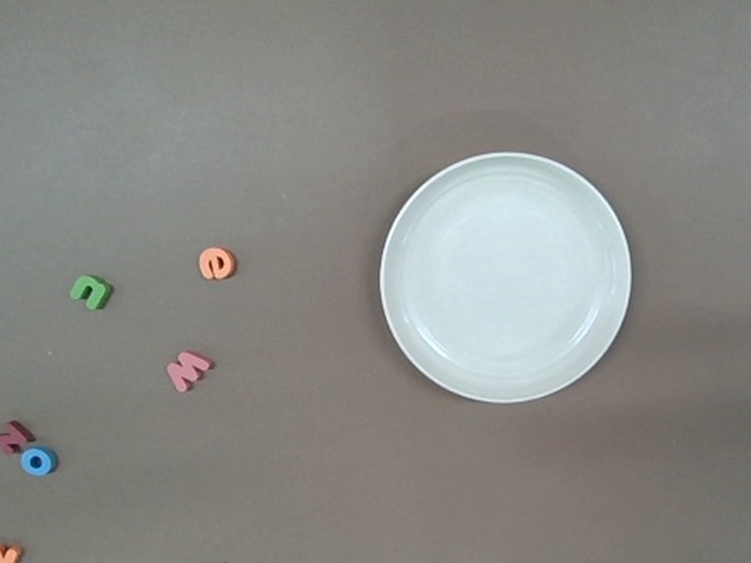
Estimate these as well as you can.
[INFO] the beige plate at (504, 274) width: 19.9 cm
